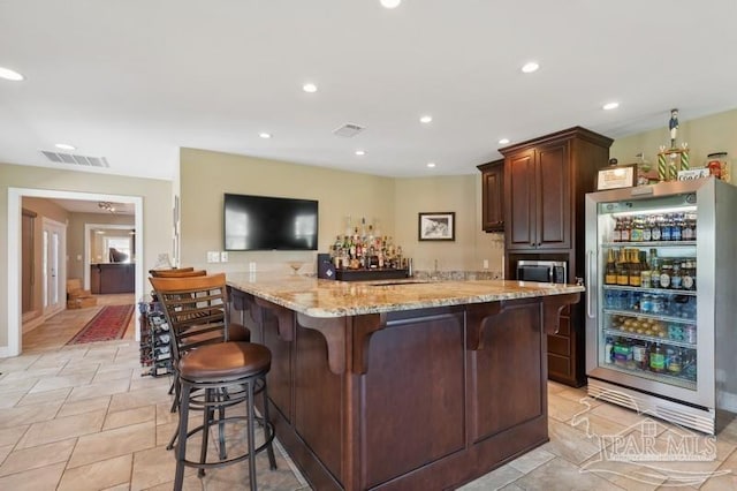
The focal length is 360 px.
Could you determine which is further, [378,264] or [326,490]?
[378,264]

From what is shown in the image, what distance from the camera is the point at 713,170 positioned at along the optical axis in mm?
2859

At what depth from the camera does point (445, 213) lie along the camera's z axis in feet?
18.0

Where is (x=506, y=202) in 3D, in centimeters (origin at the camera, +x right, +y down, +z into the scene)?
(154, -48, 403)

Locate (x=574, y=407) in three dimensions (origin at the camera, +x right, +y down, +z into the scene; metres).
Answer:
(1.69, 1.33, 2.96)

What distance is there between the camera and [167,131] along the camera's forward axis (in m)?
3.46

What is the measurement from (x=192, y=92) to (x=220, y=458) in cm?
247

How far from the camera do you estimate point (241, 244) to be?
14.0 feet

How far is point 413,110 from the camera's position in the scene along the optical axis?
9.84 feet

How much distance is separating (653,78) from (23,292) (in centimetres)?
871

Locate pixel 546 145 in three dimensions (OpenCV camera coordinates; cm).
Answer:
(178, -100, 360)

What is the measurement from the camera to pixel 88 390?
3.31m

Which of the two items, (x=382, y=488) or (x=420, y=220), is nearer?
(x=382, y=488)

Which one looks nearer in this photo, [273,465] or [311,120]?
[273,465]

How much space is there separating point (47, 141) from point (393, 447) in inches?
175

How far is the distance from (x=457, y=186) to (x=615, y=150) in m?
2.10

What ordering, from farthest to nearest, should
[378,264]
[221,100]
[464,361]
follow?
[378,264] → [221,100] → [464,361]

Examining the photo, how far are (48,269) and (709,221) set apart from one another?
1014cm

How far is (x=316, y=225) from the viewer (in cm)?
479

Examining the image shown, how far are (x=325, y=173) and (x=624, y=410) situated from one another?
13.5 ft

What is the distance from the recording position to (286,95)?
2.69 metres

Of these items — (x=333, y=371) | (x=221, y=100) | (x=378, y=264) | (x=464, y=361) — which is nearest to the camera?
(x=333, y=371)

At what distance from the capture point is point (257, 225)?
436cm
